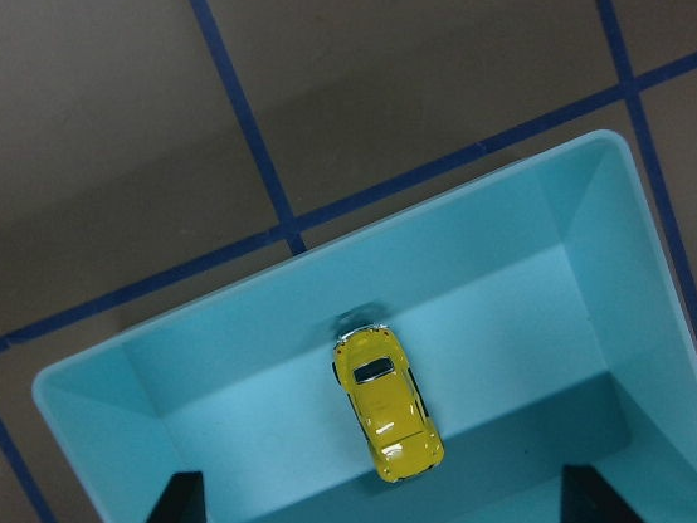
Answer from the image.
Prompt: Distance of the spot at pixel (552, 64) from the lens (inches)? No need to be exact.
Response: 15 inches

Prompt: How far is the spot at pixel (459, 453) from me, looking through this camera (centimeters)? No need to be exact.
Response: 40 centimeters

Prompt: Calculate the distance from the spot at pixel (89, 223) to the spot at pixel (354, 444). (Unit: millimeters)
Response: 231 millimeters

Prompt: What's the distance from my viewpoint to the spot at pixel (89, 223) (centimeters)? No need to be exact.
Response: 38 centimeters

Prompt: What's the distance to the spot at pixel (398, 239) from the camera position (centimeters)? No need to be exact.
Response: 38 centimeters

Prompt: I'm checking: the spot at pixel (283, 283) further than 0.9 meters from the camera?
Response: No

